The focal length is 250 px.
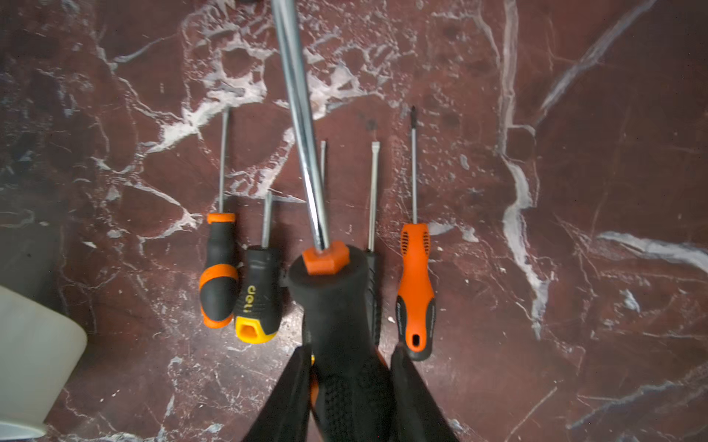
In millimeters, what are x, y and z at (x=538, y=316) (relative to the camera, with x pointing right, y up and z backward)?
(130, -63, -170)

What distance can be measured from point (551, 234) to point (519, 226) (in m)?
0.021

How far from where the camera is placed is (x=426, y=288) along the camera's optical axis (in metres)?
0.161

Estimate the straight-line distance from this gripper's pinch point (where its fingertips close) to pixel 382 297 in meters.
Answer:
0.093

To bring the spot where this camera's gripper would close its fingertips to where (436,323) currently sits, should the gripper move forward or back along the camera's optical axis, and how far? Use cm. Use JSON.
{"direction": "forward", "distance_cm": 8.6}

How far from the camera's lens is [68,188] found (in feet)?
0.718

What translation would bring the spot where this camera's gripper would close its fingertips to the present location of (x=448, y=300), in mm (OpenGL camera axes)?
(71, -4, -83)

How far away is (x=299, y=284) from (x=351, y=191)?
115 mm

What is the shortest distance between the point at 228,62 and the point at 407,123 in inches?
5.55

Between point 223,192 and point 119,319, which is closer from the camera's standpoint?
point 223,192

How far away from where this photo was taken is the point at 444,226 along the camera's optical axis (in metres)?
0.174

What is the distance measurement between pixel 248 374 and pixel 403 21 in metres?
0.276

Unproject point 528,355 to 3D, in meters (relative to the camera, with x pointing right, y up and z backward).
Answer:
(0.125, -0.089, -0.173)

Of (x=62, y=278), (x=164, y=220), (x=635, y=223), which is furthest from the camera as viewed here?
(x=62, y=278)

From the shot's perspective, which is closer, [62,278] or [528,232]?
[528,232]

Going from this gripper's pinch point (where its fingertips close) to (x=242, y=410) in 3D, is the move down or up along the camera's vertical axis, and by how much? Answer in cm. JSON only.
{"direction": "down", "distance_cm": 10.2}

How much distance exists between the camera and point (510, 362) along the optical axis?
175 mm

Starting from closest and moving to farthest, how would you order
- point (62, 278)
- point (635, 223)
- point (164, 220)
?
point (635, 223) < point (164, 220) < point (62, 278)

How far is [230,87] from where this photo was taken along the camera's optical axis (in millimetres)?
189

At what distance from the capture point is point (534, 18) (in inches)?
6.12

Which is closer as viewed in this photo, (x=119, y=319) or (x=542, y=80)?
(x=542, y=80)

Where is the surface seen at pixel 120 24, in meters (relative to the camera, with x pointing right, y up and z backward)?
(-0.183, 0.145, -0.199)

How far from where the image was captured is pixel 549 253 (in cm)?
16.5

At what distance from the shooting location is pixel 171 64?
19.5 cm

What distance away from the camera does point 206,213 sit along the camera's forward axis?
0.659 ft

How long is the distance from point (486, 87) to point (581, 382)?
19.7cm
